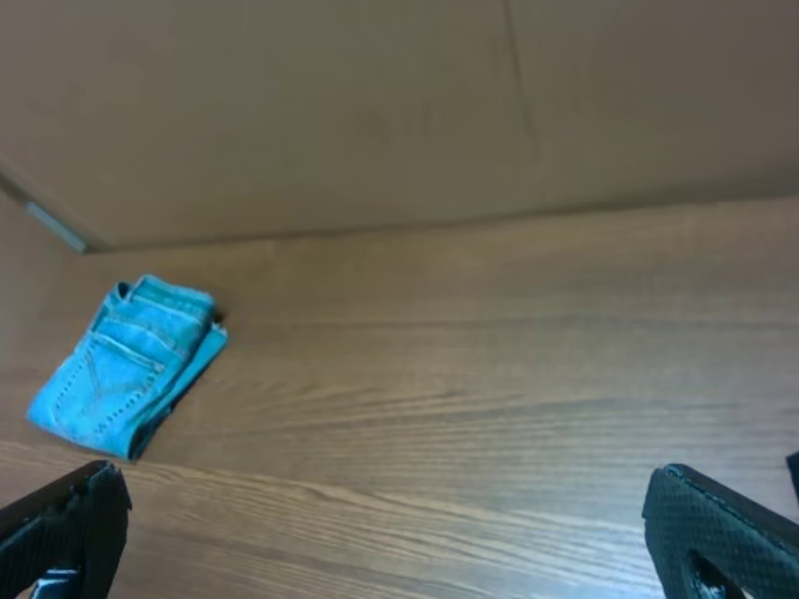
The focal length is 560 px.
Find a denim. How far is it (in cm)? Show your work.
Position in the image: (153, 341)
Edges: (79, 444), (187, 288)
Size in the image = √((187 − 79)² + (444 − 288)²) = 190 px
True size ≈ 24.7 cm
Depth = focal length × true size / size in the image = 560 × 24.7 / 190 = 72.8 cm
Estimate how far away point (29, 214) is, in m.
1.027
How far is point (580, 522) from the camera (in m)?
0.490
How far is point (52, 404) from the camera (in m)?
0.758
